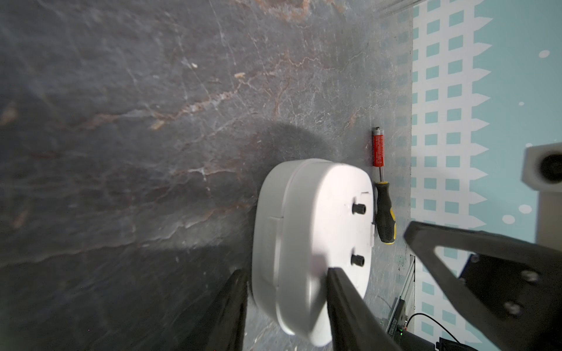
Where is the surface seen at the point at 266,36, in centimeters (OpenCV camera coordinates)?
(-1.0, -7.4, 11.6)

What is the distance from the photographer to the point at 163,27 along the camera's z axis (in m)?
0.075

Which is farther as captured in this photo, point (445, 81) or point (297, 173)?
point (445, 81)

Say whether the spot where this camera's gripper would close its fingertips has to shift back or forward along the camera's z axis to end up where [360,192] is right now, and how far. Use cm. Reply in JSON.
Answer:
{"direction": "forward", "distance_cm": 3.2}

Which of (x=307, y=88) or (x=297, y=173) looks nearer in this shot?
(x=297, y=173)

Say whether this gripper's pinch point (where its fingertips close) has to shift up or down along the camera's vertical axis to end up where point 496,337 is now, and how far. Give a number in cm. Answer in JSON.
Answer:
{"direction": "down", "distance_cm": 5.1}

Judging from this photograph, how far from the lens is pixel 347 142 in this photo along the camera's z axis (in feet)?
0.685

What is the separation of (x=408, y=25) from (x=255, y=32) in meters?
0.555

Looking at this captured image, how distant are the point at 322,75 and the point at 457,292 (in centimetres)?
18.4

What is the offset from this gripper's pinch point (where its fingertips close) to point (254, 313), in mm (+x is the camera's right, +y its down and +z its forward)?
(-17, 27, 18)

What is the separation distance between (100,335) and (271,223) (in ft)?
0.227

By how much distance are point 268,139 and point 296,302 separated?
0.265 feet

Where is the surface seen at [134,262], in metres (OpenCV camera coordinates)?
(-0.053, 0.031, 0.070)

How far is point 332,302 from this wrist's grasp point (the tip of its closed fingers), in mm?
25

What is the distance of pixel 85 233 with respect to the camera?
0.060 metres

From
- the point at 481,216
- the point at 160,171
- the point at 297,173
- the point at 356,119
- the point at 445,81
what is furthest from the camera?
the point at 445,81

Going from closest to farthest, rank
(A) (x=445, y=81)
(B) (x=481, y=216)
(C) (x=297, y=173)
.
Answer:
1. (C) (x=297, y=173)
2. (B) (x=481, y=216)
3. (A) (x=445, y=81)

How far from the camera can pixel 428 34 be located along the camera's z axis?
56.1 cm

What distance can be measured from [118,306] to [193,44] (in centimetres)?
9.7

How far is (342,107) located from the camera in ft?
0.648

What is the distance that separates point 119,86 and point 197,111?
2.7 centimetres

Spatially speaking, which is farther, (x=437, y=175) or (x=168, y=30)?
(x=437, y=175)

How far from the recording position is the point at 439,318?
58.0 centimetres

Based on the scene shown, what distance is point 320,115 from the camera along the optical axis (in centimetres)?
16.4

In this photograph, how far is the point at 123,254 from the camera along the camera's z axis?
0.221ft

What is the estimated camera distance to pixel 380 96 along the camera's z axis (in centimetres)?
29.9

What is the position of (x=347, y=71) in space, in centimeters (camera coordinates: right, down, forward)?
(6.7, -9.6, 20.5)
